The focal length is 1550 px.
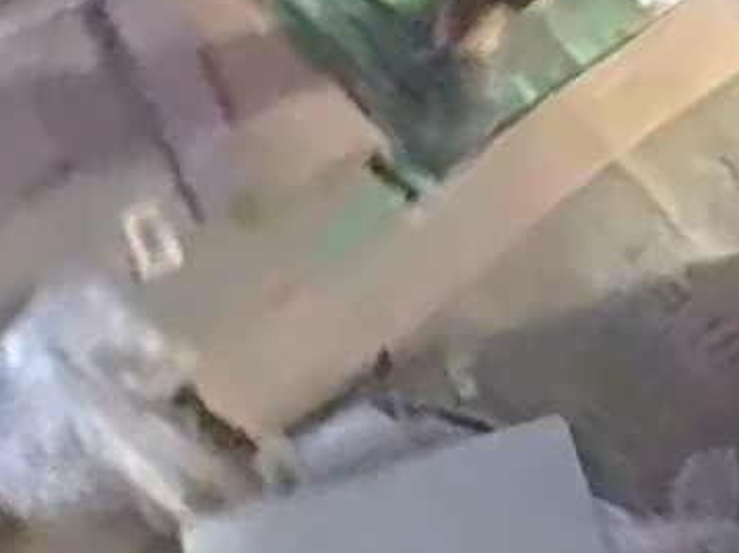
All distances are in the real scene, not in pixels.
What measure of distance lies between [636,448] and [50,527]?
0.650 m

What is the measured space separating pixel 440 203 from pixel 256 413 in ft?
1.052

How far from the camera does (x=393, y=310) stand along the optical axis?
1771 mm

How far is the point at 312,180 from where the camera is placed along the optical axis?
1.799 metres

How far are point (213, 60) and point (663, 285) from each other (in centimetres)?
58.5

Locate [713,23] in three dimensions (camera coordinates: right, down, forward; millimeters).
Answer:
(434, -319, 1927)

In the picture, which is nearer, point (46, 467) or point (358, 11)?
point (46, 467)

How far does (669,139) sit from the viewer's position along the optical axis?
1.816 metres

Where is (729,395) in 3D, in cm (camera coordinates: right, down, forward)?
(40.8, 13.4, 175.0)

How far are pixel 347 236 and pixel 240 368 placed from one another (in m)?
0.194

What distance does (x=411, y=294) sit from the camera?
1775mm

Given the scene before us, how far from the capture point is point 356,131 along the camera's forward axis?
180.4cm

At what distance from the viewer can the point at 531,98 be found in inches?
71.60

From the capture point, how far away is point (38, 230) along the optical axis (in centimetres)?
178.4

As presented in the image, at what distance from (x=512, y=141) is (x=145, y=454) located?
552mm

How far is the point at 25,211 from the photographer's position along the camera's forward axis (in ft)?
5.848

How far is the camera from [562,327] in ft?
5.831

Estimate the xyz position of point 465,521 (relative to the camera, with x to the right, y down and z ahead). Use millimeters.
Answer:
(107, 271, 1733)

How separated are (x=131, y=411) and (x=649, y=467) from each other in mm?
582
